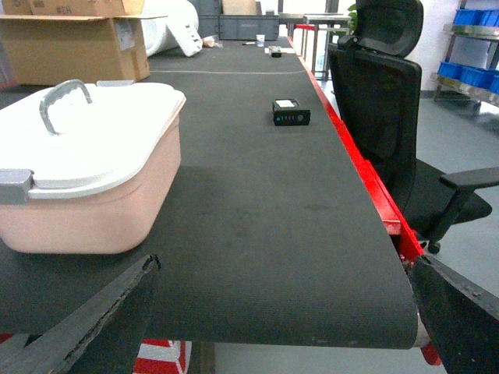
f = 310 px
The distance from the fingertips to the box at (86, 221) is 13.0 in.
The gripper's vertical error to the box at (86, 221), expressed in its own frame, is 5.5 in down.
